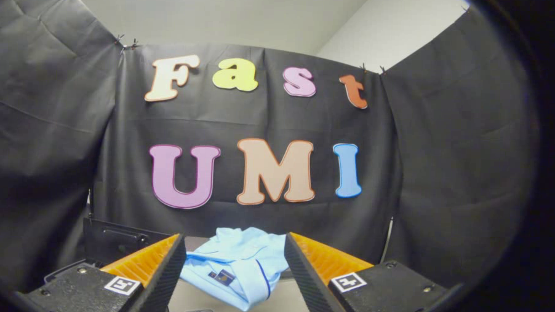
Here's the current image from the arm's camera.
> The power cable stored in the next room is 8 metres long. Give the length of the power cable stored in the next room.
The power cable is 8 metres long.
> Give the depth of the surface at (x=326, y=19) relative to the camera.
About 173.7 centimeters
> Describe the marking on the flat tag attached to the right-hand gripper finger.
It is a square black-and-white fiducial-style pattern.
> Give the depth of the folded shirt at pixel (x=237, y=269) relative to the camera.
About 27.2 centimeters
> what depth is the surface at (x=394, y=140) at
About 103.9 centimeters
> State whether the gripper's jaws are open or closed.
Open
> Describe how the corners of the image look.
The corners on the right are darkened by a curved black edge, as if from a wide-angle lens.
